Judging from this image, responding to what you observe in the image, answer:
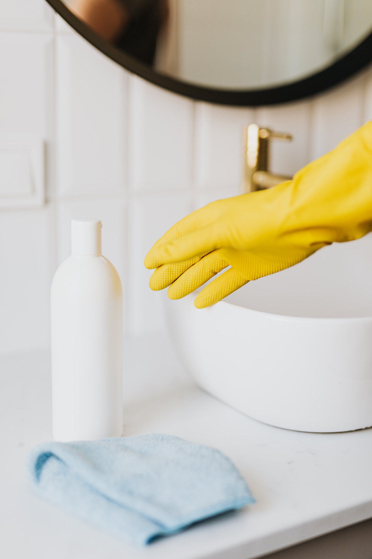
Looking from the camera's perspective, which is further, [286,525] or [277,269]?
[277,269]

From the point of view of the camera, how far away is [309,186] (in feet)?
1.58

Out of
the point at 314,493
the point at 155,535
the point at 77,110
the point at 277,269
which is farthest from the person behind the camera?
the point at 77,110

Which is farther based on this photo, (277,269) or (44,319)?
(44,319)

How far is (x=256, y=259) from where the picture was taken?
1.74 ft

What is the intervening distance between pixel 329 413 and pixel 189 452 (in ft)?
0.52

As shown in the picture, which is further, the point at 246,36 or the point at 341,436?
the point at 246,36

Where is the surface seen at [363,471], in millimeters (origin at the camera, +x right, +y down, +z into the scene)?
(161, 174, 471)

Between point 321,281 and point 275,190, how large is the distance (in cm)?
28

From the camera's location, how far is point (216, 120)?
84cm

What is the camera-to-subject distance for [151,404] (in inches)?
23.6

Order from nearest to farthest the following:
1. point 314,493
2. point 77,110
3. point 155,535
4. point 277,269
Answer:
1. point 155,535
2. point 314,493
3. point 277,269
4. point 77,110

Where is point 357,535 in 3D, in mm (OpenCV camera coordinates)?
(149, 223, 452)

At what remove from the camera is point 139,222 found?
32.2 inches

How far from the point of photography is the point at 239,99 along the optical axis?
2.68 ft

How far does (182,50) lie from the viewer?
2.49 ft

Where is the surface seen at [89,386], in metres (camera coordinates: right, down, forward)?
(-0.09, 0.10, 0.48)

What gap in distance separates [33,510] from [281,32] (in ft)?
2.51

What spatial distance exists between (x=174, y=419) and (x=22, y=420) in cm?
16

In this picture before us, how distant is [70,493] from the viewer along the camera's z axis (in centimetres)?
40

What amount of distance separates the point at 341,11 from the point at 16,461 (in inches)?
32.3

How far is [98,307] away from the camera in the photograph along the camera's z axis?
1.52 feet

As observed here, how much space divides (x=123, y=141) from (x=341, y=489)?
1.82 feet
